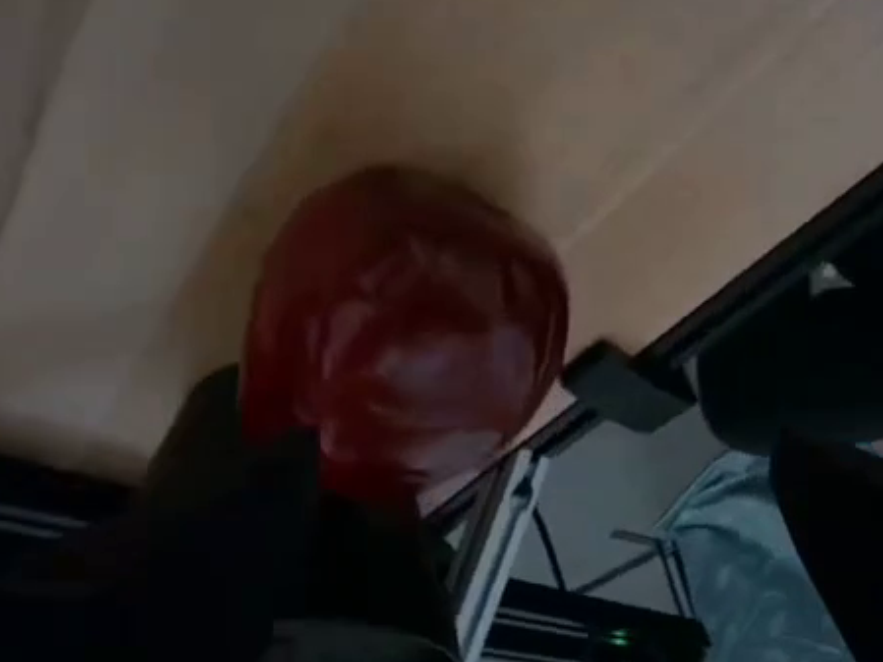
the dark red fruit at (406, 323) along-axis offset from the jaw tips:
1.0 in
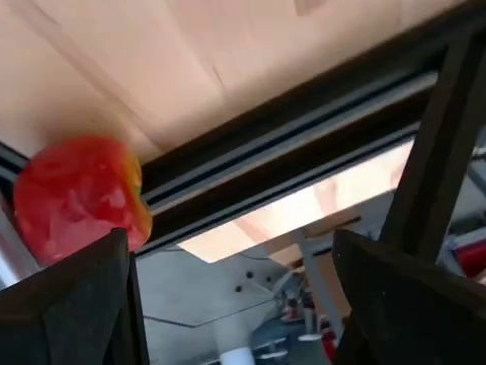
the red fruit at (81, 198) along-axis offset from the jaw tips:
1.3 in
